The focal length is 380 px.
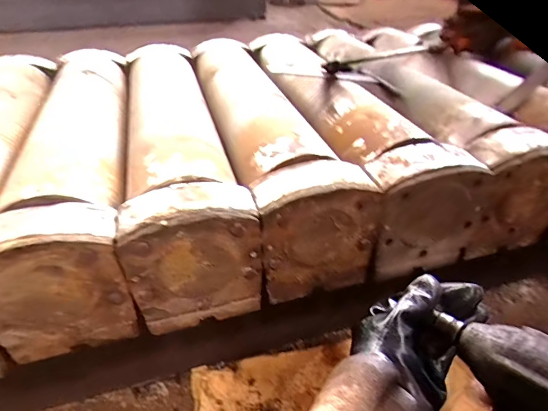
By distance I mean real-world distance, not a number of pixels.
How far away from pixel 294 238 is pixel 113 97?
546mm

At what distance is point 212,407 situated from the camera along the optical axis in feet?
2.598

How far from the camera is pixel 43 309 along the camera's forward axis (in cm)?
42.5

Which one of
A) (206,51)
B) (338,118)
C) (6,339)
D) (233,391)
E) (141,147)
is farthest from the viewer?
(206,51)

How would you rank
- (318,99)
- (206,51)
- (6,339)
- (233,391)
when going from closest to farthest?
(6,339) → (318,99) → (233,391) → (206,51)

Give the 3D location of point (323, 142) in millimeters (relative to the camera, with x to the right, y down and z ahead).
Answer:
(77, -99, 602)

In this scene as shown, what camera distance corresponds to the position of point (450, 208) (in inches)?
21.84

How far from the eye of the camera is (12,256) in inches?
15.13

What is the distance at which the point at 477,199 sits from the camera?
55.2 centimetres

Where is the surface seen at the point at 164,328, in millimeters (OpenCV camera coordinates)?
(-146, 164, 507)

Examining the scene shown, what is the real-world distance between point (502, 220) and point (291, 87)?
0.472 m

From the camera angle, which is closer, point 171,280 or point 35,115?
point 171,280

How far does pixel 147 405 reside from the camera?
2.743ft

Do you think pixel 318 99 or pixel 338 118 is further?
pixel 318 99

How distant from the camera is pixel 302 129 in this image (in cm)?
63.6

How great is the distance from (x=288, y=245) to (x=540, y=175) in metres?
0.435

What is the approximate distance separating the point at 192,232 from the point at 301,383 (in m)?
0.602

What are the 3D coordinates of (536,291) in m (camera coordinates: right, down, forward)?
(0.870, 0.284, 1.264)

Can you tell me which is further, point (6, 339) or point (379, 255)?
point (379, 255)

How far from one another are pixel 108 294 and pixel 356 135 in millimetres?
413

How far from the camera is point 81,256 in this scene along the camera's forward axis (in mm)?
406

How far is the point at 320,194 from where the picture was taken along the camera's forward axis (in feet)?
1.485

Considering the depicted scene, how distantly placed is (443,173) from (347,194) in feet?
0.450
